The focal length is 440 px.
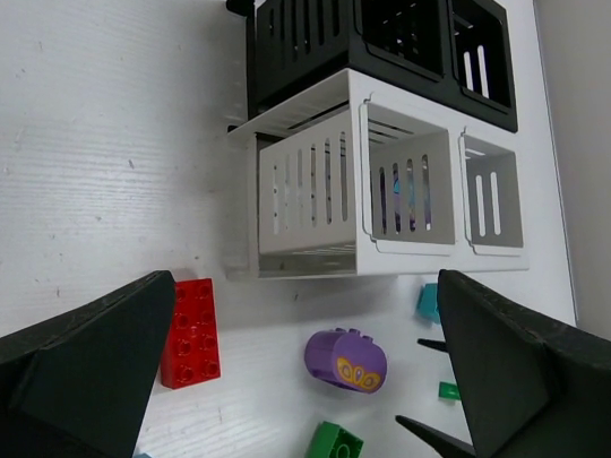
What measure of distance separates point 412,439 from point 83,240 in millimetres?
337

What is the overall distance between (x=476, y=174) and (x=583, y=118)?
0.550 meters

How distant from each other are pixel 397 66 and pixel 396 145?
2.54 inches

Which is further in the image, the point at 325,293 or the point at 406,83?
the point at 325,293

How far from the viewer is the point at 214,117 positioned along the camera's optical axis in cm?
32.4

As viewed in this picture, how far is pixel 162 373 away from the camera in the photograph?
27.2 centimetres

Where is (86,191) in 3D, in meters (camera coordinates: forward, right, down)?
(0.263, -0.129, -0.022)

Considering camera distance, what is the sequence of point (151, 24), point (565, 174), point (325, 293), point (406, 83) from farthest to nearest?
point (565, 174) > point (325, 293) > point (151, 24) > point (406, 83)

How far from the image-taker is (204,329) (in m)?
0.278

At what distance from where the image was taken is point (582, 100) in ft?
2.488

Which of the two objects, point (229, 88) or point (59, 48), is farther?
point (229, 88)

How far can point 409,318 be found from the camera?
43.2cm

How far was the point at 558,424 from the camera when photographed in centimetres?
7.3

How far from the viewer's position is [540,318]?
0.096 metres

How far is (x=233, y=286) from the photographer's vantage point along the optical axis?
1.038 ft

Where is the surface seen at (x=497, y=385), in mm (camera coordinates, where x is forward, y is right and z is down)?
(99, 44, 36)

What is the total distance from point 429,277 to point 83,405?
15.92 inches
